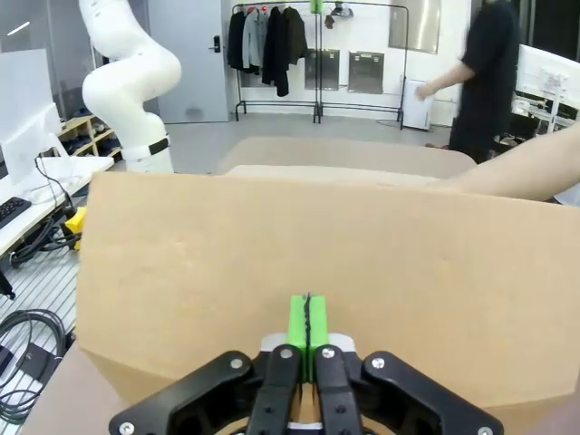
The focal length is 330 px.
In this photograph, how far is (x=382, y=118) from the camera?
12.402ft

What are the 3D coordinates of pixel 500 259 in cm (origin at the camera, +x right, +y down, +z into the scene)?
(11.7, 1.9, 15.3)

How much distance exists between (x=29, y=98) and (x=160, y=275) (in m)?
1.07

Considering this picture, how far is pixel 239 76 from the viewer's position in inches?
148.53

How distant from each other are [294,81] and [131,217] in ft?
12.95

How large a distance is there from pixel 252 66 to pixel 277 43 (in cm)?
42.2

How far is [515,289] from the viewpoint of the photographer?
15.0 cm

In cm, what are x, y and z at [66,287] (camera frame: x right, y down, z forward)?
(-47.9, 13.3, 57.1)

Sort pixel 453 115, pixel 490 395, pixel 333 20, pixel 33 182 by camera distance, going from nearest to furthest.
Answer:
pixel 490 395, pixel 33 182, pixel 333 20, pixel 453 115

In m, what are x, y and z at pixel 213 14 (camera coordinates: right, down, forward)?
(-0.872, -2.399, 3.072)

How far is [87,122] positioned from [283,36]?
2.30 meters

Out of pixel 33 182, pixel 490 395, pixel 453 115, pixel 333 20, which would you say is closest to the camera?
pixel 490 395

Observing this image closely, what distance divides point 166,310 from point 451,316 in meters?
0.16

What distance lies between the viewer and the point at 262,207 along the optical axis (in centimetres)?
17.4

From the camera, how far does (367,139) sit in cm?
323.5

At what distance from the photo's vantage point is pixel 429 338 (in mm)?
153

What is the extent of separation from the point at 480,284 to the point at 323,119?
3.94 metres

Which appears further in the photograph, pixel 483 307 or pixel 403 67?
pixel 403 67

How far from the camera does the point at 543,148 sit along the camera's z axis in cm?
29.5

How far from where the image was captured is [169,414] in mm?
75

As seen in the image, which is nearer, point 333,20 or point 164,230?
point 164,230

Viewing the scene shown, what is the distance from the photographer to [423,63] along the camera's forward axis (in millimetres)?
3299

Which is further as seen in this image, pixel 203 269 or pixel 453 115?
pixel 453 115
